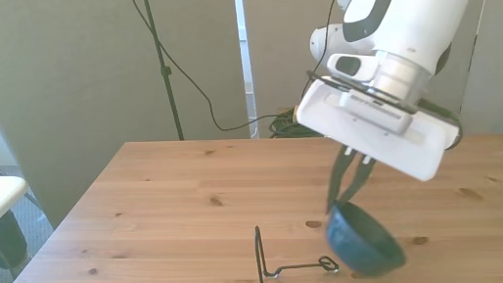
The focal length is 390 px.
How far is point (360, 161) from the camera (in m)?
0.52
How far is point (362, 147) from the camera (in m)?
0.51
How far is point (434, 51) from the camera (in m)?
0.47
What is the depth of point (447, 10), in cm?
45.8
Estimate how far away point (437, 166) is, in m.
0.49
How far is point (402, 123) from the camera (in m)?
0.50
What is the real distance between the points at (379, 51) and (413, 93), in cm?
7.0
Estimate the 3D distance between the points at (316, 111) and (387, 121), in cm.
9.5
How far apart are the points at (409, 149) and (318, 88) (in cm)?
14.3
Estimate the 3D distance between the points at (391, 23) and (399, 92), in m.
0.09
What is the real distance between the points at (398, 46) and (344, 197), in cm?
20.5
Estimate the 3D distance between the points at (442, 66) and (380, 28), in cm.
14.8
